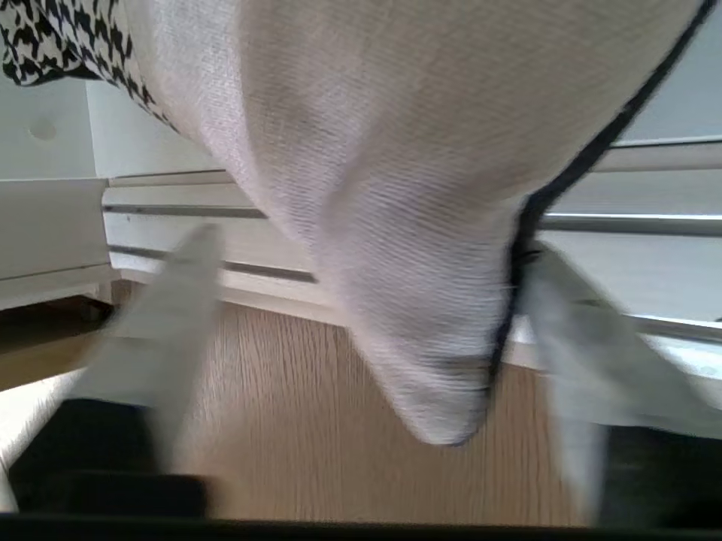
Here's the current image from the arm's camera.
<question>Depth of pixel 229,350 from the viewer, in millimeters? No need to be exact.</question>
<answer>495mm</answer>
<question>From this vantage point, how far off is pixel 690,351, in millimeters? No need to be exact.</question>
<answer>192mm</answer>
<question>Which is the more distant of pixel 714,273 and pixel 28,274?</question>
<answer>Pixel 28,274</answer>
